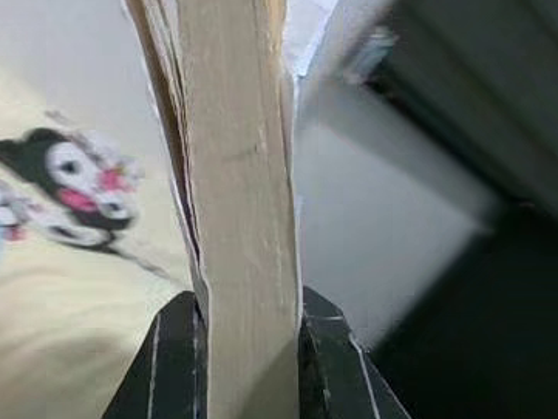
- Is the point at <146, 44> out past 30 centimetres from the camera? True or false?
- False.
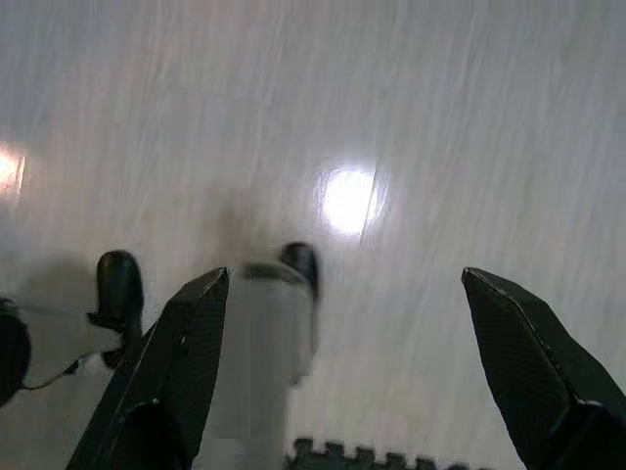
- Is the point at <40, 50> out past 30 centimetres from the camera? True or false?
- True.
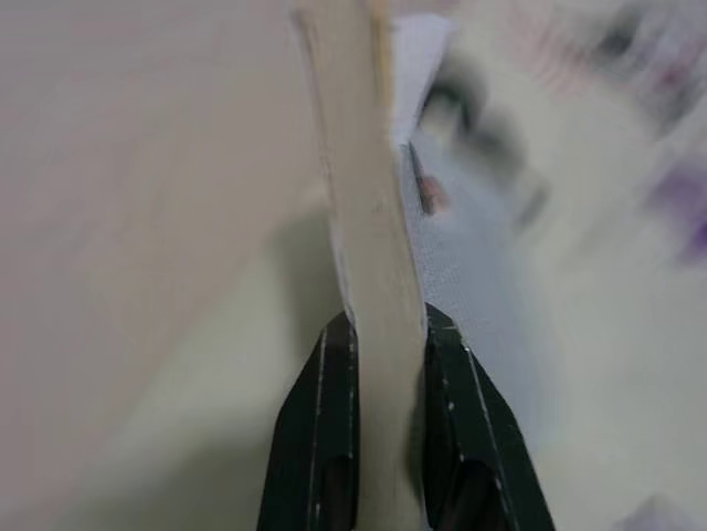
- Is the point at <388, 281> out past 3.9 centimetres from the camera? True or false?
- True.
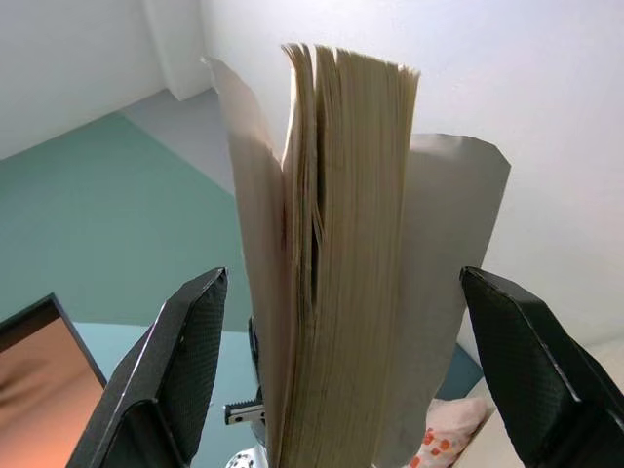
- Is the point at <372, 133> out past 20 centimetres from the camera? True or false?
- False.
